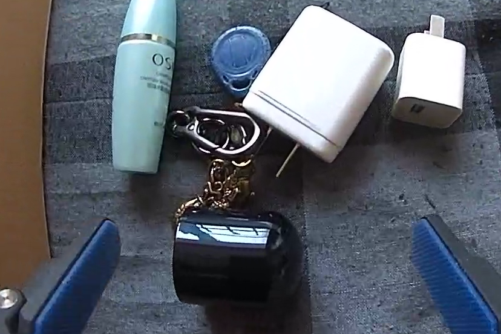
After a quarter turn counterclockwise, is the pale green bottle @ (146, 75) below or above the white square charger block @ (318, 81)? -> below
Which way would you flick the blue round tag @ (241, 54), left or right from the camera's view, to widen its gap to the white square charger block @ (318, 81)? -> left
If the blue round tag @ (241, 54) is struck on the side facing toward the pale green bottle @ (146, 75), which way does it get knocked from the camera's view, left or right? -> right
